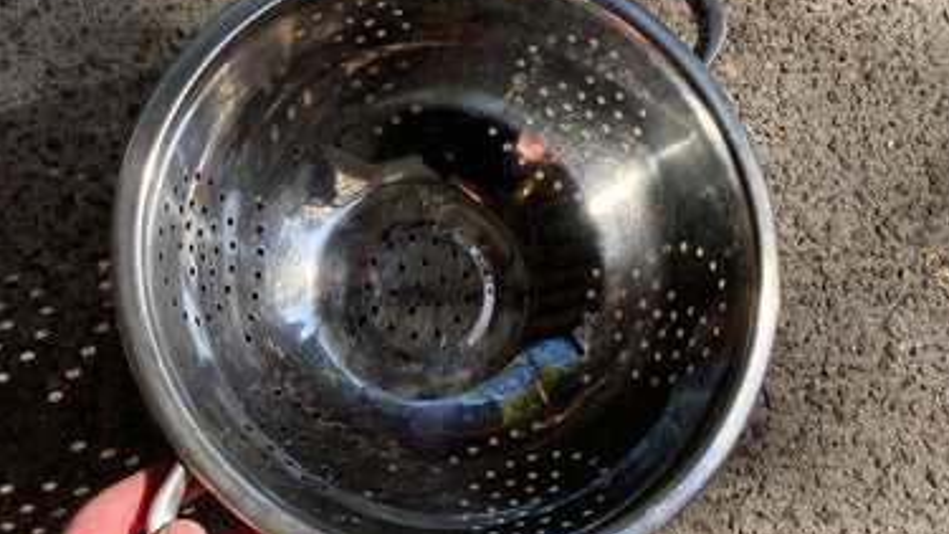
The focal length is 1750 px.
Can you tell whether the colander rim is broader than 200 millimeters? Answer yes or no. Yes
Is it the colander rim or the stainless steel colander seen at (444, 267) that's closer to the camera? The colander rim
